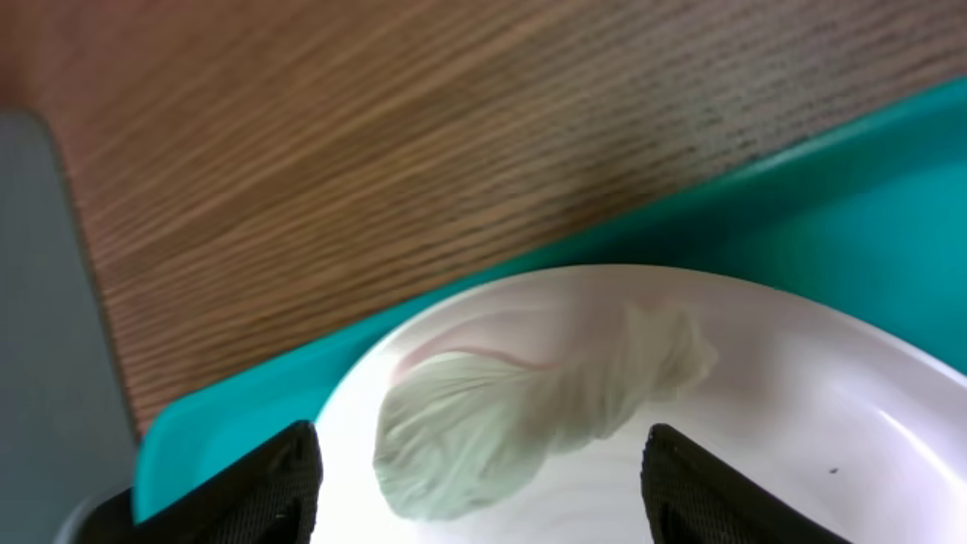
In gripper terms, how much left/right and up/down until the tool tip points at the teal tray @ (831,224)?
Right: 0.078 metres, up: 0.036 metres.
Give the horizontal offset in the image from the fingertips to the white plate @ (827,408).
Right: 0.072 metres.
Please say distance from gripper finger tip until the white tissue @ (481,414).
Approximately 0.025 metres.
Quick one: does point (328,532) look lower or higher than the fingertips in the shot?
Lower.
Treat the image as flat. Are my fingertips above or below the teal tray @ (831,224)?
Below.
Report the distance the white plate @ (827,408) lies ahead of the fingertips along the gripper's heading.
Approximately 0.009 metres.
